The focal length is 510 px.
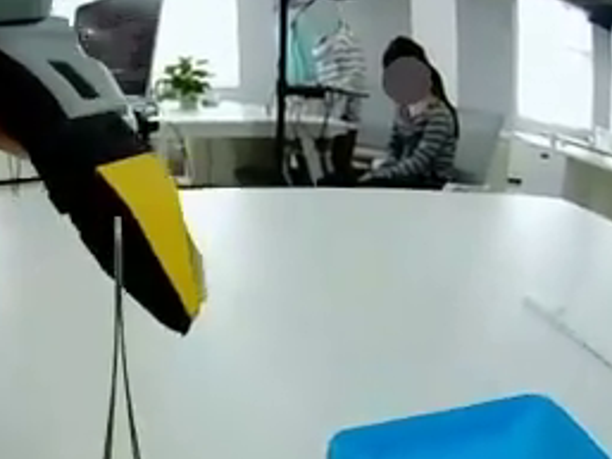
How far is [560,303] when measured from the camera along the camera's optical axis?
475 mm

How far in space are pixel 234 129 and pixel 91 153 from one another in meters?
2.145

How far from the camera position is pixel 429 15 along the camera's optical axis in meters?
4.173

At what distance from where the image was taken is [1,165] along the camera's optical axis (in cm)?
385.0

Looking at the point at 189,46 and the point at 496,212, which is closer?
the point at 496,212

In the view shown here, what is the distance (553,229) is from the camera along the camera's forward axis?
0.779 meters

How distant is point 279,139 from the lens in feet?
6.704

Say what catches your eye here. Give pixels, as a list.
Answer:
- tweezers (120, 410)

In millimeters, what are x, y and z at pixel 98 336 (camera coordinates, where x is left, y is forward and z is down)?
(141, 319, 74)

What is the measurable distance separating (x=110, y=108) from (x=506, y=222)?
741mm

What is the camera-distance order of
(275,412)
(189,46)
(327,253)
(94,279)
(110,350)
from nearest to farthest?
(275,412) → (110,350) → (94,279) → (327,253) → (189,46)

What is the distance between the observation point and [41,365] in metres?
0.276

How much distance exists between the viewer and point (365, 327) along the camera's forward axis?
1.247 ft

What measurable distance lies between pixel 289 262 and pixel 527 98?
5144 millimetres

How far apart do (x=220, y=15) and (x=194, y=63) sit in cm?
127.3

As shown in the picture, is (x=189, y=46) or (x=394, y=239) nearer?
(x=394, y=239)

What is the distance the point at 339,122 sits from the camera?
242.3 cm

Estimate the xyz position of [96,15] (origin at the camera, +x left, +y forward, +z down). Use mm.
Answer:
(396, 921, -463)
